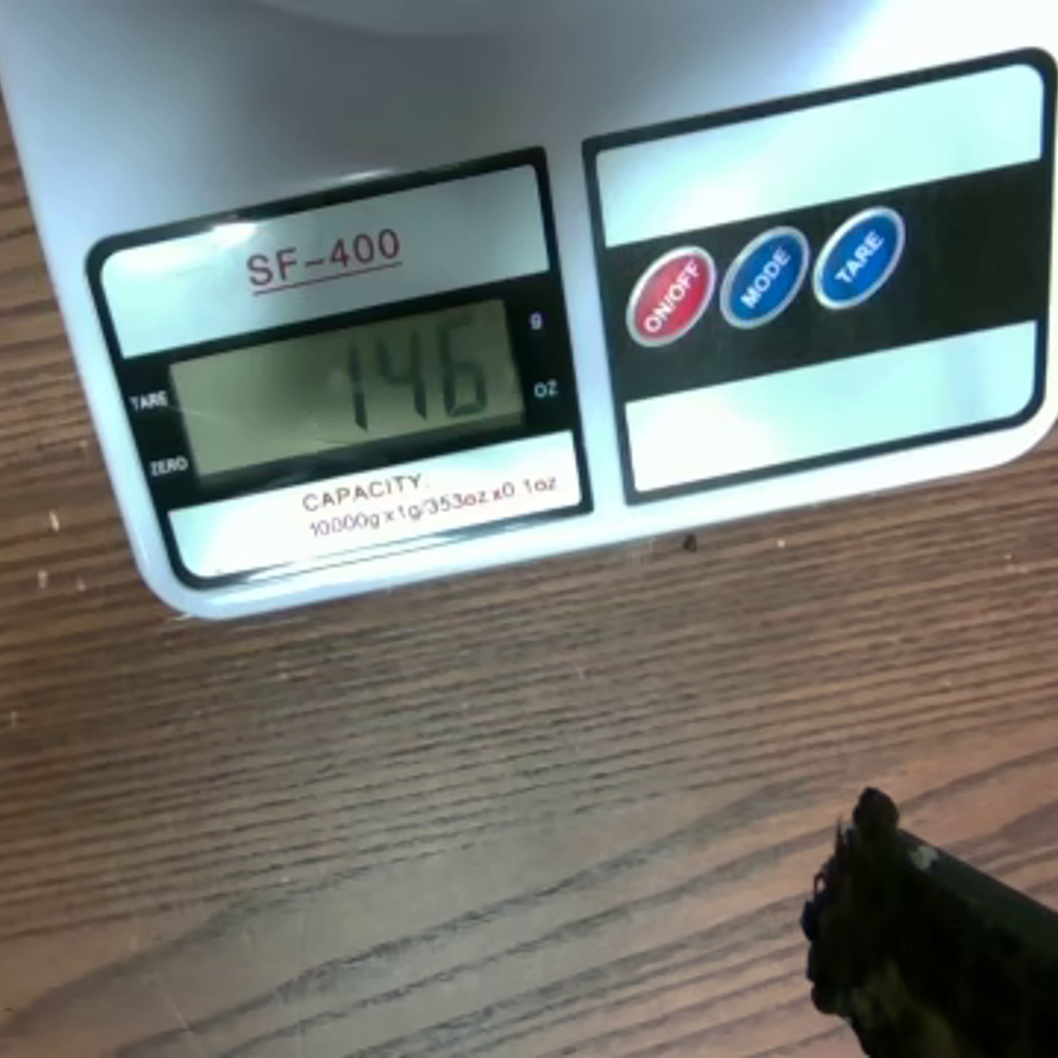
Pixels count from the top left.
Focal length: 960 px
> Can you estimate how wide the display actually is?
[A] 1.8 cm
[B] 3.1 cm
A
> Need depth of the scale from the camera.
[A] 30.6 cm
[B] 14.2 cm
B
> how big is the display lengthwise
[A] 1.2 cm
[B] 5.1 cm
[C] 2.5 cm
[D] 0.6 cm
B
